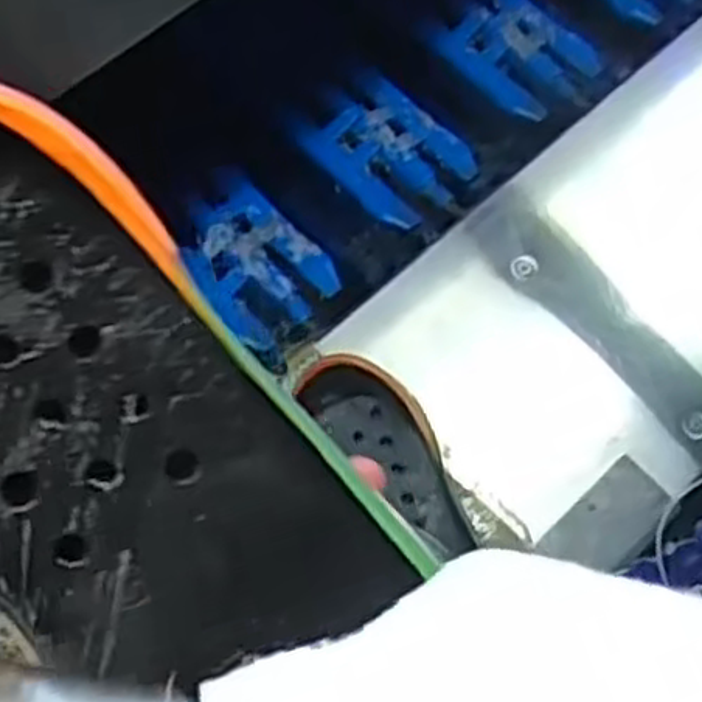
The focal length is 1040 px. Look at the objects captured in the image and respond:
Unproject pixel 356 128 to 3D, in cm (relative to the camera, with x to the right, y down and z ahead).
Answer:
(0.4, -16.9, 78.2)

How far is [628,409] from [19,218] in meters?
1.064

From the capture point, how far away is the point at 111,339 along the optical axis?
24.6 centimetres

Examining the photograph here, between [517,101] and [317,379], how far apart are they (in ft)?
1.040

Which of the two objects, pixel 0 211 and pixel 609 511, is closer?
pixel 0 211

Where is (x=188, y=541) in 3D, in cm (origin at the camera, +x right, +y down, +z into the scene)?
(-3.9, 4.6, 25.6)

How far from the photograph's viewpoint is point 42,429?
0.245 m

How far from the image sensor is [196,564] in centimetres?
25.7

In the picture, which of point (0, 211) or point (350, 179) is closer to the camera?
point (0, 211)

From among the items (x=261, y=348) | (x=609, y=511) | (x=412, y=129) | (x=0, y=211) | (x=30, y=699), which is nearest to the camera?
(x=30, y=699)

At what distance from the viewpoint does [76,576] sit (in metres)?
0.248

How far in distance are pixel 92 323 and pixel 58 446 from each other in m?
0.030

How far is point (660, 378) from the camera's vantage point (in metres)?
1.216

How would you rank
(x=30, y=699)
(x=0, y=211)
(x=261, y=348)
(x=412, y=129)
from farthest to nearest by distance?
1. (x=412, y=129)
2. (x=261, y=348)
3. (x=0, y=211)
4. (x=30, y=699)

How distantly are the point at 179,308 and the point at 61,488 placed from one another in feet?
0.164

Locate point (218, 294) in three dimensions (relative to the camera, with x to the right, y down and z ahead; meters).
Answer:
(-0.092, -0.039, 0.720)

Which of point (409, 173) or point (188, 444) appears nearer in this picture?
point (188, 444)

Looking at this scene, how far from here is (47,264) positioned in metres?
0.242

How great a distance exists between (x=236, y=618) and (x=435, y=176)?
1.826ft

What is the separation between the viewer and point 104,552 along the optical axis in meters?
0.251

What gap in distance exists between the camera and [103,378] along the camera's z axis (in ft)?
0.811

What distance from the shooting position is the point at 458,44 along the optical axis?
82.6cm
